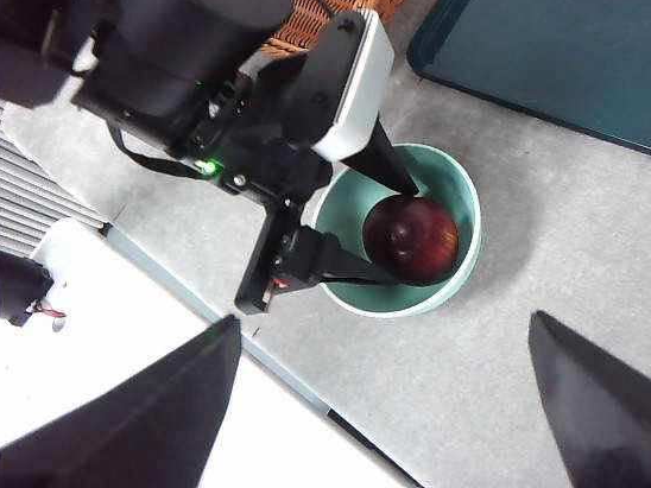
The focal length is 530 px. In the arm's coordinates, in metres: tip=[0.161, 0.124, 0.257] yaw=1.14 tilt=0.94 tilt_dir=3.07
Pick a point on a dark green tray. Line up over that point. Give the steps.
Dark green tray: at (589, 37)
Spot straight below the gripper: (559, 425)
Gap right in the image ≈ 0.062 m
Gap up in the image ≈ 0.264 m
Image right, in the arm's axes = (cos(yaw), sin(yaw)) = (cos(1.14), sin(1.14)) = (0.418, 0.909)
Image up, in the arm's axes = (-sin(yaw), cos(yaw)) = (-0.909, 0.418)
Move = gap right × image right + gap up × image up = 0.062 × (0.418, 0.909) + 0.264 × (-0.909, 0.418) = (-0.214, 0.167) m
Goal = tip + move = (0.161, 0.124) + (-0.214, 0.167) = (-0.053, 0.291) m
Length of the move = √((-0.214)² + 0.167²) = 0.271 m
Already lined up (within 0.02 m)? 0.271 ≥ 0.02, so no
